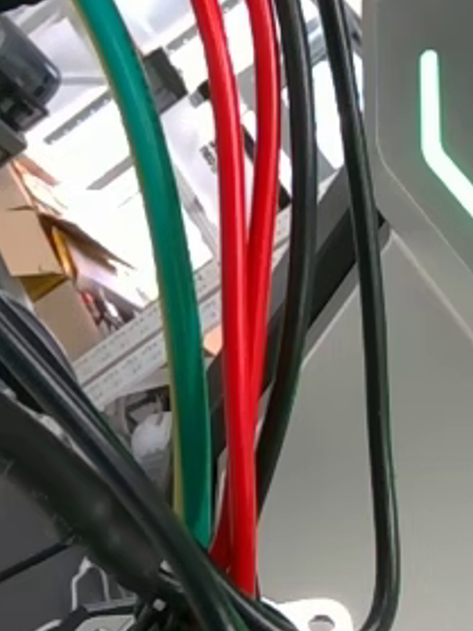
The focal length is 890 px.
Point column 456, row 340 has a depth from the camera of 18.0 cm.
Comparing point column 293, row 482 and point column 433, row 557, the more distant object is point column 293, row 482.
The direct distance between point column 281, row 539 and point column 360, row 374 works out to 4.3 cm.
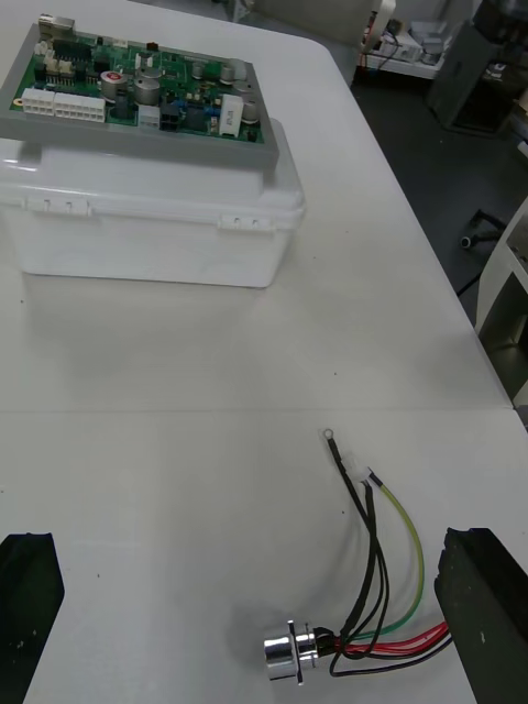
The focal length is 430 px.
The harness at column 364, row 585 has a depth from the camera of 29.8 cm.
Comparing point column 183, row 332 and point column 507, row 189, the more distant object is point column 507, row 189.
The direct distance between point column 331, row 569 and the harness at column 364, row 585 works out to 2.5 cm.
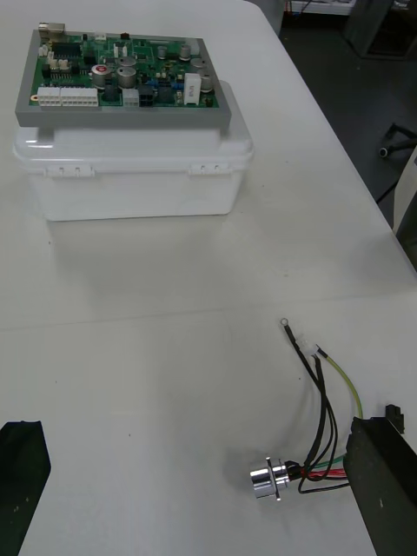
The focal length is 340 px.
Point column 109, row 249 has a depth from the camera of 40.8 cm.
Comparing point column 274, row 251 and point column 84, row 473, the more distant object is point column 274, row 251.
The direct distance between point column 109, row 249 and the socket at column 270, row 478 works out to 29.1 cm.
